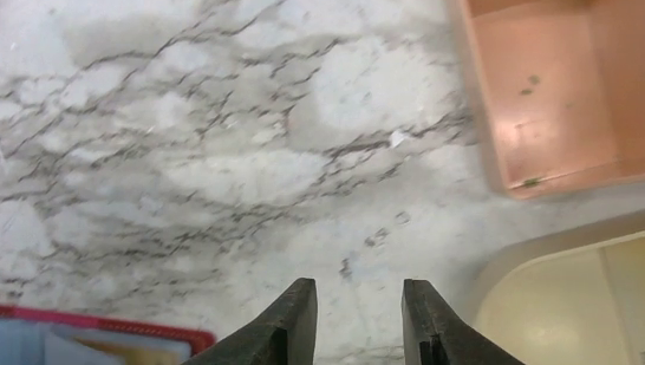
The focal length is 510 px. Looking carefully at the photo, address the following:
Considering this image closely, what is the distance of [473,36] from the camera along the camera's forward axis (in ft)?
0.642

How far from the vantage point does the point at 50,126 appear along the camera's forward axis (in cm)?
26.4

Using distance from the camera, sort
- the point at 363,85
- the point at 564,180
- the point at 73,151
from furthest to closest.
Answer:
the point at 73,151
the point at 363,85
the point at 564,180

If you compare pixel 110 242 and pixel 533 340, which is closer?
pixel 533 340

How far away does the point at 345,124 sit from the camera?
242mm

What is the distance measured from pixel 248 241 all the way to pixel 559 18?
17.6 cm

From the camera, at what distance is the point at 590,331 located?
220 millimetres

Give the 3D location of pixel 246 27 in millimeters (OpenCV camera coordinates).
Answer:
(-34, -71, 248)

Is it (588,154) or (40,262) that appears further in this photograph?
(40,262)

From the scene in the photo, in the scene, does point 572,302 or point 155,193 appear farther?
point 155,193

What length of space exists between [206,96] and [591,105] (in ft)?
0.583

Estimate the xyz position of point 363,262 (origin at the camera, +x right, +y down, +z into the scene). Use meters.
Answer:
(0.020, 0.038, 0.241)

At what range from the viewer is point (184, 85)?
25.3 cm

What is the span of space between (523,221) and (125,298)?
19.6 centimetres

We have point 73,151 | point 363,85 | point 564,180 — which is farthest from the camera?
point 73,151

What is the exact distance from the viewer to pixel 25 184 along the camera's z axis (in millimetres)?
266

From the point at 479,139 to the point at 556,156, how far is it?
37mm

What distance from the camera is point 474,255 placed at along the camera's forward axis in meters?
0.233

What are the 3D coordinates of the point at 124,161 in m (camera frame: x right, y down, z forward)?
(-0.093, -0.009, 0.258)

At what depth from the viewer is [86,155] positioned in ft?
0.857

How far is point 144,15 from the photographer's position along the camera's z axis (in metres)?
0.256

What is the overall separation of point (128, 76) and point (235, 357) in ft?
0.660

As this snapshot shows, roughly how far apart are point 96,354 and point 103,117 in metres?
0.114
